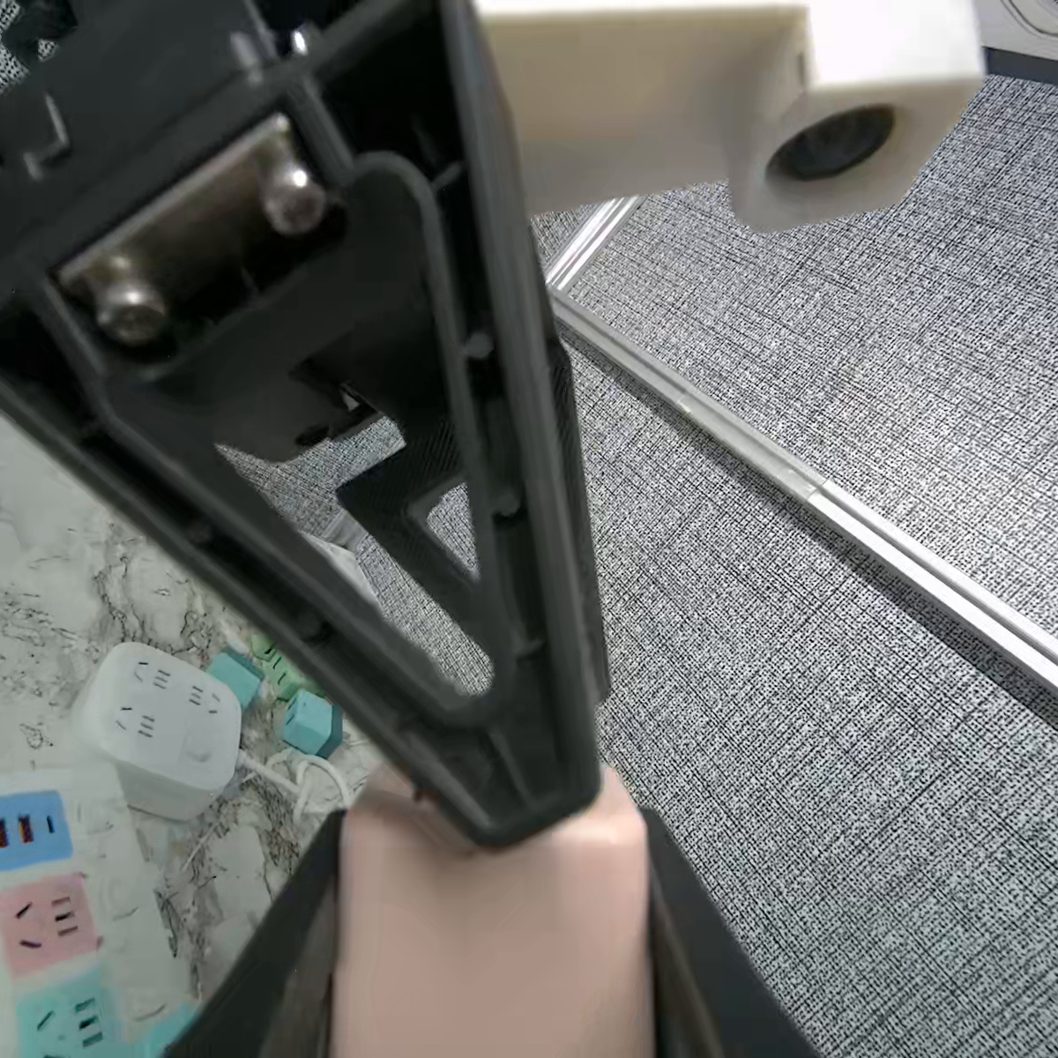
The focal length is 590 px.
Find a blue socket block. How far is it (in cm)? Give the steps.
Pixel: (26, 835)
Endpoints: (18, 794), (32, 864)
Size in the image = sqrt((32 - 18)^2 + (864 - 794)^2) = 71 px
Physical size ≈ 3.3 cm
Distance = focal length * physical size / size in the image = 590 * 3.3 / 71 = 27.4 cm
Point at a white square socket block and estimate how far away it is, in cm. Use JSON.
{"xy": [156, 718], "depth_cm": 38.5}
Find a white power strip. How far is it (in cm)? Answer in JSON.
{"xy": [50, 967], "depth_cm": 24.9}
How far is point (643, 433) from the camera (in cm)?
75.4
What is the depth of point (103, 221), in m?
0.061
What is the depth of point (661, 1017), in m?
0.076
